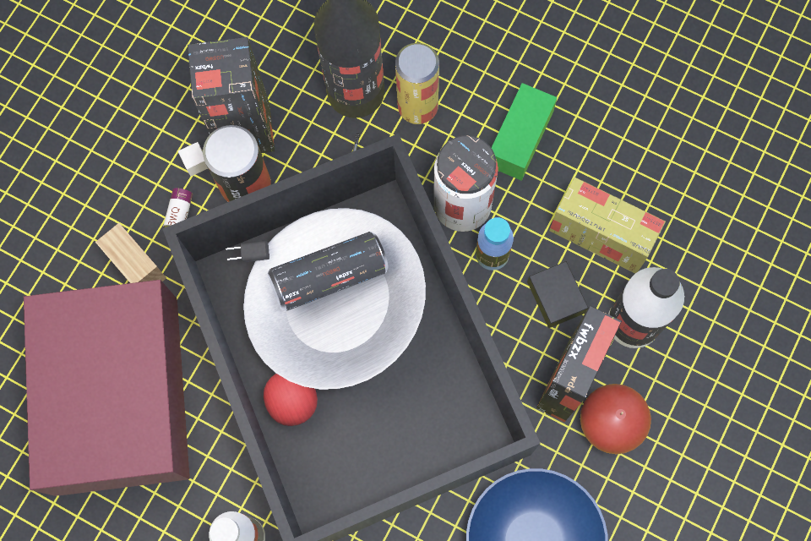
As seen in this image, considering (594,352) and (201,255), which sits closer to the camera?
(594,352)

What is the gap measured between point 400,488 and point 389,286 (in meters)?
0.241

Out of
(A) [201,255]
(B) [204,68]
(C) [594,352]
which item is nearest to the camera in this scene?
(C) [594,352]

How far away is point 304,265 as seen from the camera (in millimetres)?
1305

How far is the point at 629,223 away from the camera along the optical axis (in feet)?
4.455

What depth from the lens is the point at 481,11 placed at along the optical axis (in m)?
1.523

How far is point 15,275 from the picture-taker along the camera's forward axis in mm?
1436

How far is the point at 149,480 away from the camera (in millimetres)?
1325

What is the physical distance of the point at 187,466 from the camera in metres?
1.362

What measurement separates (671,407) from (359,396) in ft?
1.245

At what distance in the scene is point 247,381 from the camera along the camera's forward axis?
1.392 meters

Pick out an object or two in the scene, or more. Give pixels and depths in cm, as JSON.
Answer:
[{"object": "bottle", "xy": [494, 244], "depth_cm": 134.2}, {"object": "can", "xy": [235, 161], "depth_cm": 134.1}]

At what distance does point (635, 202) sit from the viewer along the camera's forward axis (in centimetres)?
144.7

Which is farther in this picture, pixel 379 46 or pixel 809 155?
pixel 809 155

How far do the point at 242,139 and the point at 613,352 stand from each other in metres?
0.520

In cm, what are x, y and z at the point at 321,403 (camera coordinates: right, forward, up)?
(-10.3, 138.3, -16.2)

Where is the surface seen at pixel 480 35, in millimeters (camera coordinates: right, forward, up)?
(100, 1514, 313)

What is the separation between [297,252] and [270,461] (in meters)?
0.254
